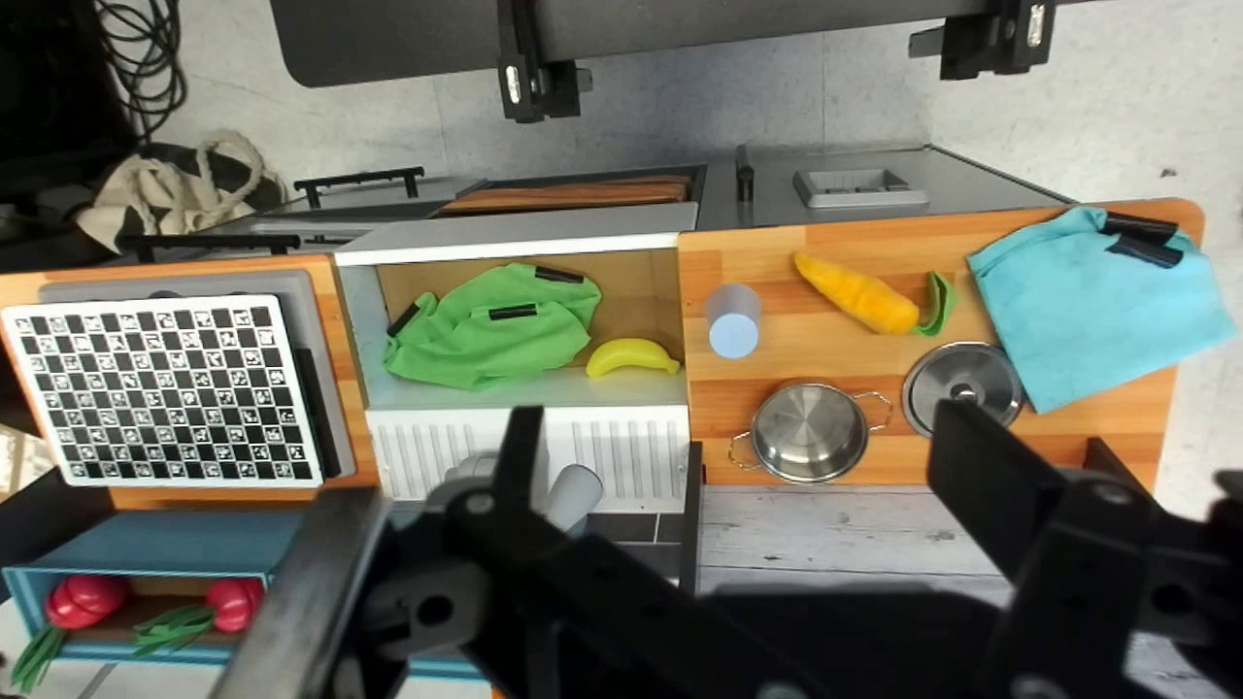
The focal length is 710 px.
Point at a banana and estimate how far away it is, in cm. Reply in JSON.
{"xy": [632, 356], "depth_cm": 74.7}
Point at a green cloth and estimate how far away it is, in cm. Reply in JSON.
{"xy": [494, 331], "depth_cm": 74.7}
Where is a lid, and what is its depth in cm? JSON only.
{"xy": [962, 384], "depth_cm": 61.2}
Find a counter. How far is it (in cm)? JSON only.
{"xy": [835, 356], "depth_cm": 62.4}
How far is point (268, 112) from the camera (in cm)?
125.7
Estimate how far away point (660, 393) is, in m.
0.704
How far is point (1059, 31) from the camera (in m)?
1.002
